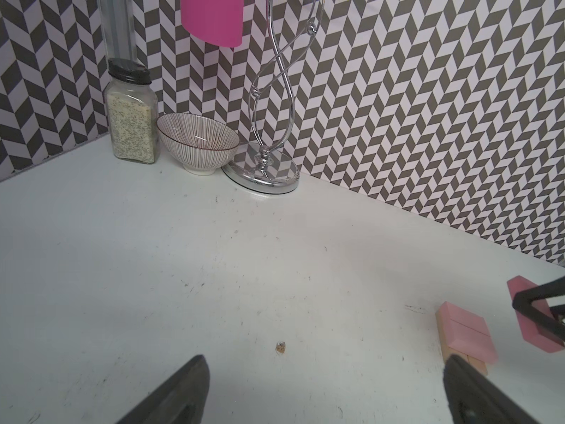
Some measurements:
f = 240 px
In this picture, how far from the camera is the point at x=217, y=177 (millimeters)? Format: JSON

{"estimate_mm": 434}

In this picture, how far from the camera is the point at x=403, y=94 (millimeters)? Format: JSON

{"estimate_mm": 453}

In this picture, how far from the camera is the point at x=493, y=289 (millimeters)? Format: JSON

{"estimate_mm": 391}

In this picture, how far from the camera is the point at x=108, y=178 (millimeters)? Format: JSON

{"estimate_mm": 362}

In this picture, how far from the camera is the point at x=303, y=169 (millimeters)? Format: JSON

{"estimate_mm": 553}

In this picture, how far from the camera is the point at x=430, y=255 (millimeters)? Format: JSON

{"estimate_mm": 422}

